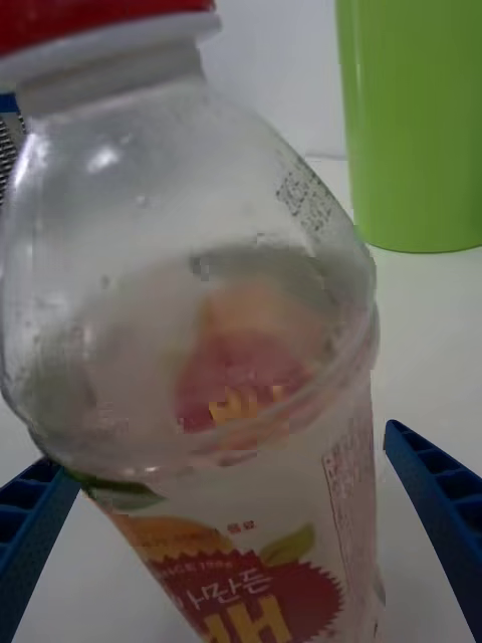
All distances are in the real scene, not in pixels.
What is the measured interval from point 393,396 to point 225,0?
77.8 centimetres

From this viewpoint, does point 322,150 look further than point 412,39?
Yes

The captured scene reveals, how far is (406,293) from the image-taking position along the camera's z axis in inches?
12.01

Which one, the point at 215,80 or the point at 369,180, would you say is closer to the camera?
the point at 369,180

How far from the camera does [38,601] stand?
0.579ft

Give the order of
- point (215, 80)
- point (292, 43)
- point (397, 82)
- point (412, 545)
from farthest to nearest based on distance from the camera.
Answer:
1. point (215, 80)
2. point (292, 43)
3. point (397, 82)
4. point (412, 545)

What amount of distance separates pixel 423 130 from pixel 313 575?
0.314m

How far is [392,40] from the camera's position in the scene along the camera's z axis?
0.268 metres

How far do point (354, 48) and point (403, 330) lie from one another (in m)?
0.213

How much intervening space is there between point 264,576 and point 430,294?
0.273m

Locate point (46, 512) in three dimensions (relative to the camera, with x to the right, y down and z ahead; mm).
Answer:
(-50, 49, 102)

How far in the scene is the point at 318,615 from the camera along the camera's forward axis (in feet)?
0.288

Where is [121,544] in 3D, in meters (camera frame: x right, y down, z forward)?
(-0.056, 0.107, 0.190)

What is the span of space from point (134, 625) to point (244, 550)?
13.3 cm

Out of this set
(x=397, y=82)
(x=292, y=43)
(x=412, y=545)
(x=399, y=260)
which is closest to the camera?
(x=412, y=545)

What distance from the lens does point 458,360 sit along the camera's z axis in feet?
0.782

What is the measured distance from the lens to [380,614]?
134 mm

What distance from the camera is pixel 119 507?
59mm

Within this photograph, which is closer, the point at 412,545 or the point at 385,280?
the point at 412,545

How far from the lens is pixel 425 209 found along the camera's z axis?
0.323 metres

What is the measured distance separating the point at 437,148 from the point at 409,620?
0.976ft

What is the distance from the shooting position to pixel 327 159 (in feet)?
2.156

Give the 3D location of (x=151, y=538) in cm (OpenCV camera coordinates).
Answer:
(-1.4, 3.5, 6.4)
